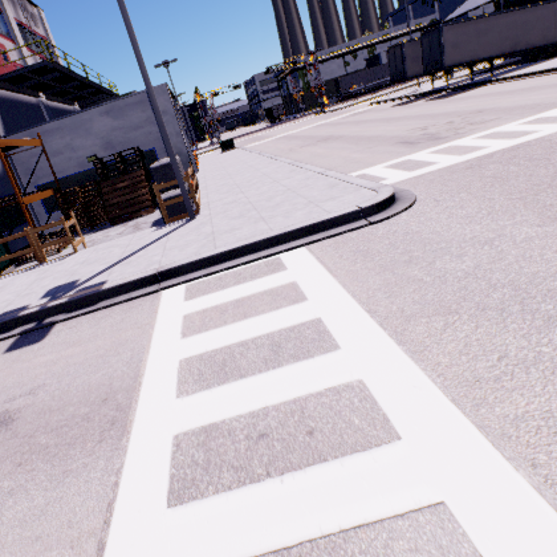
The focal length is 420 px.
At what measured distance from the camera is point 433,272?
234 inches

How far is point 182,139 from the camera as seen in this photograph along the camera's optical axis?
1908 cm

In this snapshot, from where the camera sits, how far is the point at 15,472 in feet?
13.4

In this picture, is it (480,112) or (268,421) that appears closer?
(268,421)

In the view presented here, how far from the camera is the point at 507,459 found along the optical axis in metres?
3.15

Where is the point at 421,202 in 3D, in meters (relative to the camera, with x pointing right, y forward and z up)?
(2.81, 8.97, 1.58)

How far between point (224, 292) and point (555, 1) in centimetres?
3508

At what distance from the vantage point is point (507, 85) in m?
25.1

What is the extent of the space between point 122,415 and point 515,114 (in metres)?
16.3

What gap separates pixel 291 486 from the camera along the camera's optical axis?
10.8ft

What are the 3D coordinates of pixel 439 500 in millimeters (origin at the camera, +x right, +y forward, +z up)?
(986, 2966, -1388)

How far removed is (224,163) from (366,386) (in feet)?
84.6

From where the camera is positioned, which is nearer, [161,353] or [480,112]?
[161,353]

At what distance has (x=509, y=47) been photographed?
30270mm

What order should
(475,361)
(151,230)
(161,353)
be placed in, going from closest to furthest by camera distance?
(475,361)
(161,353)
(151,230)

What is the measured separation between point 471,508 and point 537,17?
36.8 meters

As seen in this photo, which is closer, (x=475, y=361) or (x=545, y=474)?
(x=545, y=474)

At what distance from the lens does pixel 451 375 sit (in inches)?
158

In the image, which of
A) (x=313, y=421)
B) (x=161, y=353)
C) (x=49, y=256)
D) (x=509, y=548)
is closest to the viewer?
(x=509, y=548)

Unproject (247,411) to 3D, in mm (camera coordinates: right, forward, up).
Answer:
(-327, 4171, -1264)

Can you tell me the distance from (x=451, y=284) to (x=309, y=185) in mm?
7650

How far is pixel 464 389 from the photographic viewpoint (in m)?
3.83

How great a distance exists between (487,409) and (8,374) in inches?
253
